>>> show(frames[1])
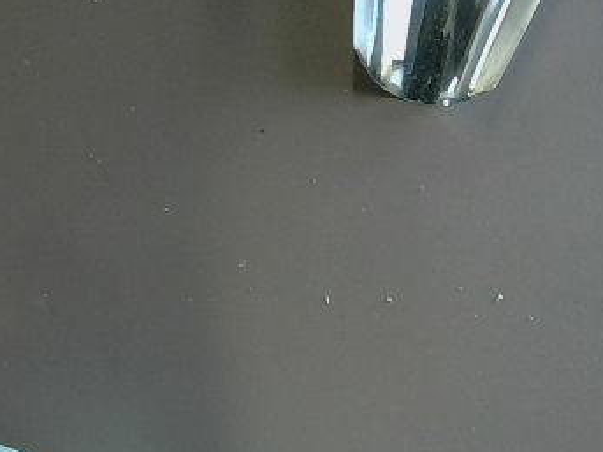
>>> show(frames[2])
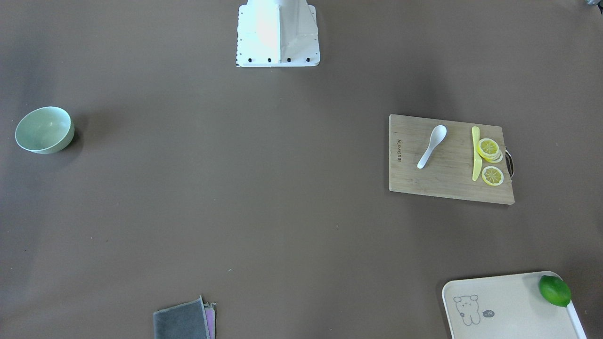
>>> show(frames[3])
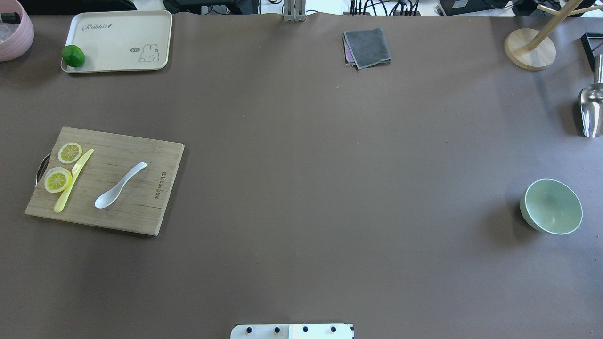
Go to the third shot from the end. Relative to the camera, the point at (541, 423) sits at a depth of 37.5 cm.
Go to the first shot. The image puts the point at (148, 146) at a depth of 37.9 cm.
